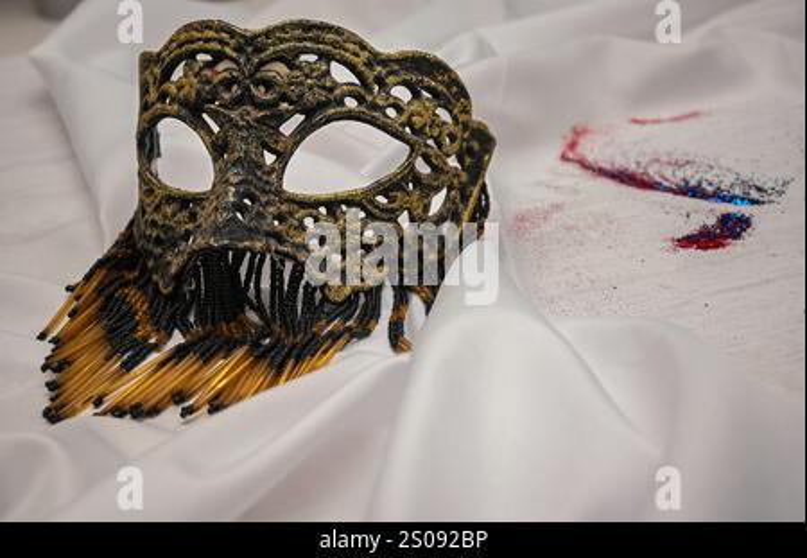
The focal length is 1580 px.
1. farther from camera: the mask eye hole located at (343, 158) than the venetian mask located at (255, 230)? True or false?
True.
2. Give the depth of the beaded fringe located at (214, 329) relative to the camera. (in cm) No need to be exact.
Around 66 cm.
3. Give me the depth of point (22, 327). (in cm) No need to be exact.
Around 69 cm.
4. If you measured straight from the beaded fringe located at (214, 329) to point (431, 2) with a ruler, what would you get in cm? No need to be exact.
Around 31 cm.
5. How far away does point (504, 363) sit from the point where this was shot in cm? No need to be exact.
Around 59 cm.
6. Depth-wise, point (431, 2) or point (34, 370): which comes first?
Point (34, 370).
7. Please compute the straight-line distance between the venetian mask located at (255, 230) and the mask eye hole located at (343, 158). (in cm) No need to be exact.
Around 16 cm.
